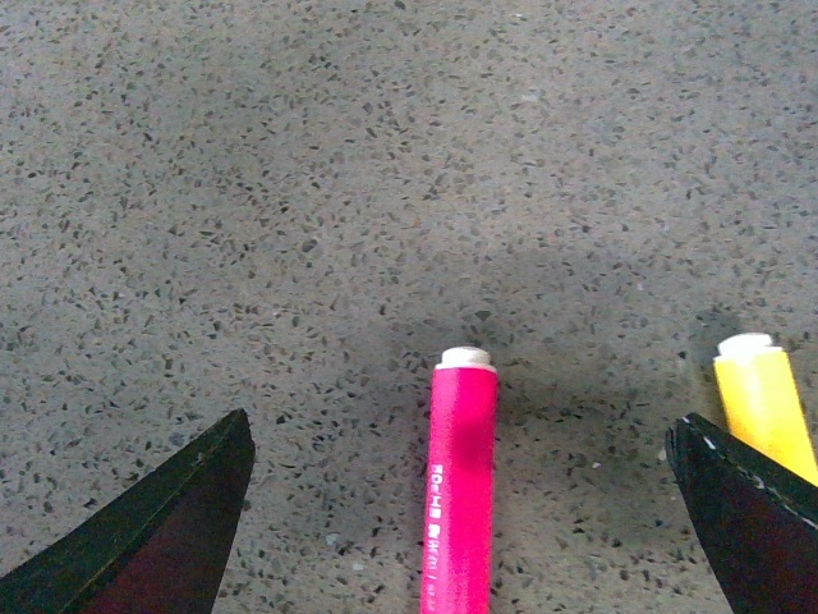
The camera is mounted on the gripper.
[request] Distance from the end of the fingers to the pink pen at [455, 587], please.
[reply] 3.8cm
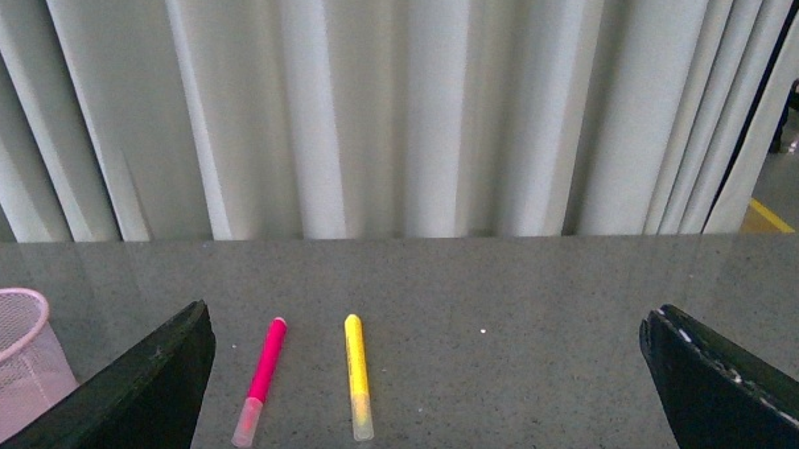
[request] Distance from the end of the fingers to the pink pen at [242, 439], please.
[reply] 36.3cm
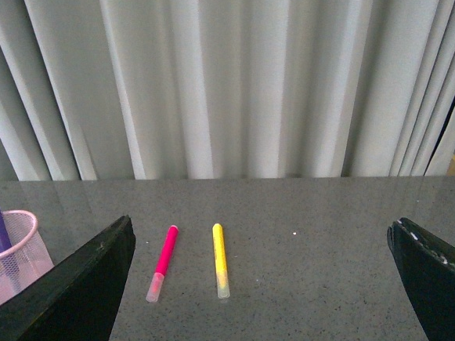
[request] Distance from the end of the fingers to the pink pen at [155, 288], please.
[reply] 36.5cm
